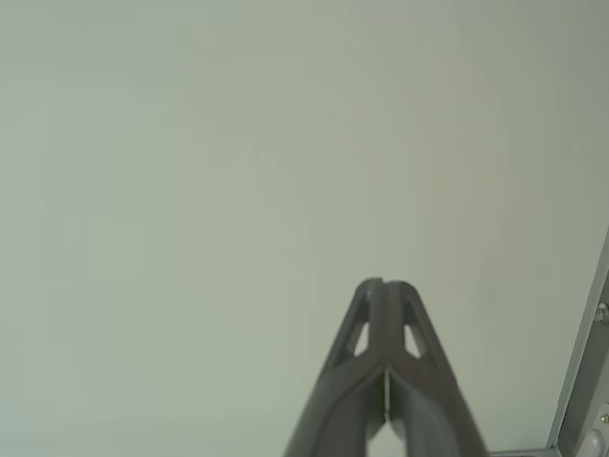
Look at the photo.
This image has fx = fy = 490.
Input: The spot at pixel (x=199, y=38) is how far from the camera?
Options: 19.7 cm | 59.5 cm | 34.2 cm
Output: 59.5 cm
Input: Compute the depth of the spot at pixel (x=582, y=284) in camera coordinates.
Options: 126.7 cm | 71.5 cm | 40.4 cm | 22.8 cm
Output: 71.5 cm
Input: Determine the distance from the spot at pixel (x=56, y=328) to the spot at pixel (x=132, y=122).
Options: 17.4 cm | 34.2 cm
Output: 34.2 cm
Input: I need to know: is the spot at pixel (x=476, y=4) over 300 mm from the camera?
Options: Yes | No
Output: Yes
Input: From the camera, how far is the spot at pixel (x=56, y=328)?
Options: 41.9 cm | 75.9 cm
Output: 75.9 cm
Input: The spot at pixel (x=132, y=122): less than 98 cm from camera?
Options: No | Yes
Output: Yes
